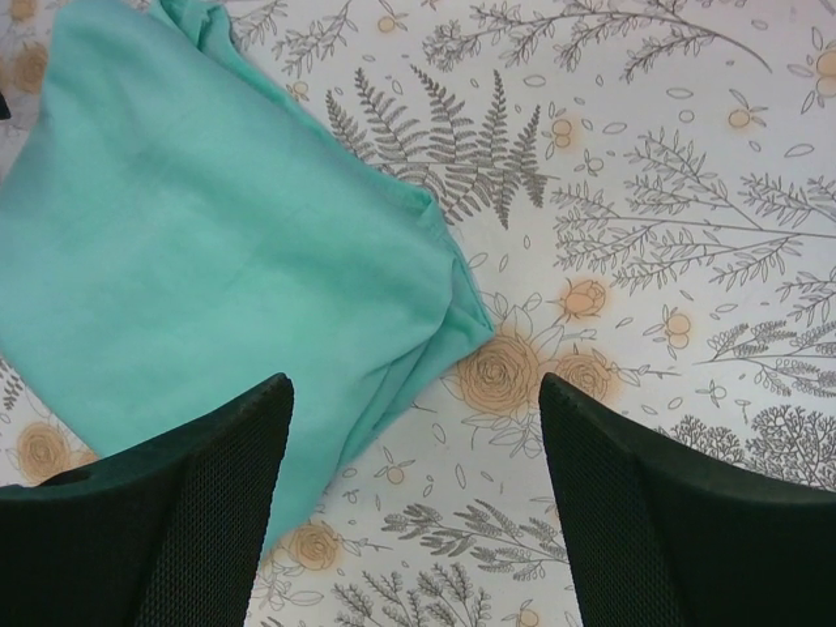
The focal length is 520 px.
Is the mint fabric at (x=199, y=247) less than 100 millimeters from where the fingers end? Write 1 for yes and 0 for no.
0
